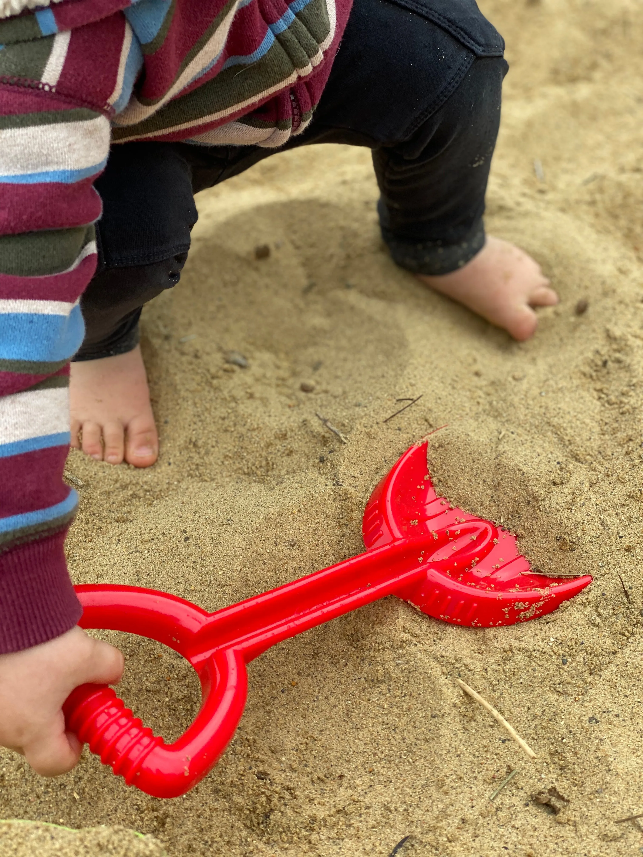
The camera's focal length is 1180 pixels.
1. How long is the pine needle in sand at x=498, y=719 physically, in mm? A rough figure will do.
47 mm
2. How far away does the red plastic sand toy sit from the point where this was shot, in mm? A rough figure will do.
498 mm
